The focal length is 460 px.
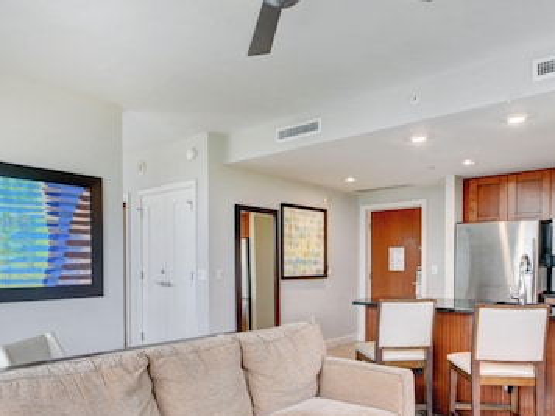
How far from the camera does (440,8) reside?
2.55 metres

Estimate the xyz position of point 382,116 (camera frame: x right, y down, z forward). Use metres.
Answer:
(0.83, -0.71, 3.72)

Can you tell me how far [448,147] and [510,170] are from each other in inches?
58.7

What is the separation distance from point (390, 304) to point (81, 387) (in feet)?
7.03

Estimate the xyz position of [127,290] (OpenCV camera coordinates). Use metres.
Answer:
(-1.92, 1.07, 5.78)

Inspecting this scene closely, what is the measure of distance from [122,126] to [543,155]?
4018mm

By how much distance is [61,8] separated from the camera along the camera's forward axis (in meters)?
2.52

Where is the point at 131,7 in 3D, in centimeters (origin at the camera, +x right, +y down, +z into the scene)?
(-77, -105, 252)

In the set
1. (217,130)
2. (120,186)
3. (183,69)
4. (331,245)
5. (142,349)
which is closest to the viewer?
(142,349)

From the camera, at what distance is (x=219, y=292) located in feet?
15.6

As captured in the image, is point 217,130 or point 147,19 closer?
point 147,19

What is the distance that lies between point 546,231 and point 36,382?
17.2ft

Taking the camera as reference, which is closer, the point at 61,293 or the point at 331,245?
the point at 61,293

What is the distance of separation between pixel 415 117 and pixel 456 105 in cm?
31

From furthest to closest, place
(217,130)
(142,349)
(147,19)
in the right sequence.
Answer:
(217,130)
(147,19)
(142,349)

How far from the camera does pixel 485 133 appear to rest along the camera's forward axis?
3.78 m

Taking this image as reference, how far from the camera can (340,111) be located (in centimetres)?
400

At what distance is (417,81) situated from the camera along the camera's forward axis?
3.52 m

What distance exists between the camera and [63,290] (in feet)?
11.4

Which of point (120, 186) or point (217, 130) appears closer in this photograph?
point (120, 186)

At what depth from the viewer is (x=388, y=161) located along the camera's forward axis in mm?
4854

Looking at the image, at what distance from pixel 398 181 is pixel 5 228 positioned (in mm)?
4538

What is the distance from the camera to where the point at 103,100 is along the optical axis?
388 cm
